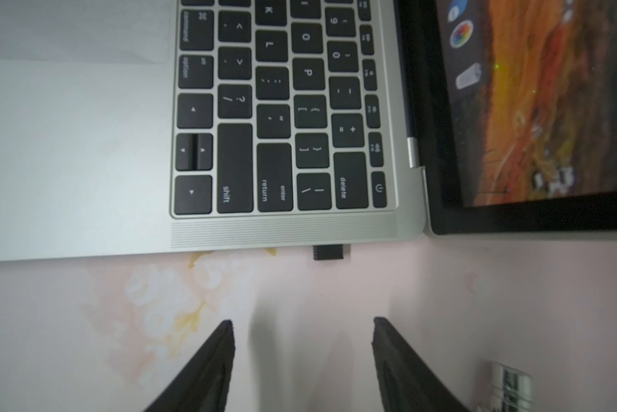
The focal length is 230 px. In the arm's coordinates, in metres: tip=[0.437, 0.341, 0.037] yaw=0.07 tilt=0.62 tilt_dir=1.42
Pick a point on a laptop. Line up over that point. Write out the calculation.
Laptop: pixel (81, 159)
Going straight down, the gripper lands at: (297, 316)
Error right in the image: about -0.099 m
Error up in the image: about 0.068 m
Image right, in the arm's axes = (cos(yaw), sin(yaw)) = (cos(0.07), sin(0.07)) = (0.998, 0.070)
Image up, in the arm's axes = (-sin(yaw), cos(yaw)) = (-0.070, 0.998)
Move = error right * image right + error up * image up = -0.099 * (0.998, 0.070) + 0.068 * (-0.070, 0.998) = (-0.104, 0.061) m
Target = tip + move = (0.437, 0.341) + (-0.104, 0.061) = (0.333, 0.402) m
Length of the move = sqrt((-0.104)^2 + 0.061^2) = 0.121 m
Lined up to begin with (within 0.02 m)? 0.121 >= 0.02, so no
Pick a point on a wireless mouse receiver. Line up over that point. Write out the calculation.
Wireless mouse receiver: pixel (327, 252)
Going straight down, the gripper lands at: (297, 316)
Error right in the image: about 0.014 m
Error up in the image: about 0.029 m
Image right, in the arm's axes = (cos(yaw), sin(yaw)) = (cos(0.07), sin(0.07)) = (0.998, 0.070)
Image up, in the arm's axes = (-sin(yaw), cos(yaw)) = (-0.070, 0.998)
Move = error right * image right + error up * image up = 0.014 * (0.998, 0.070) + 0.029 * (-0.070, 0.998) = (0.012, 0.030) m
Target = tip + move = (0.437, 0.341) + (0.012, 0.030) = (0.449, 0.371) m
Length of the move = sqrt(0.012^2 + 0.030^2) = 0.032 m
Lined up to begin with (within 0.02 m)? 0.032 >= 0.02, so no
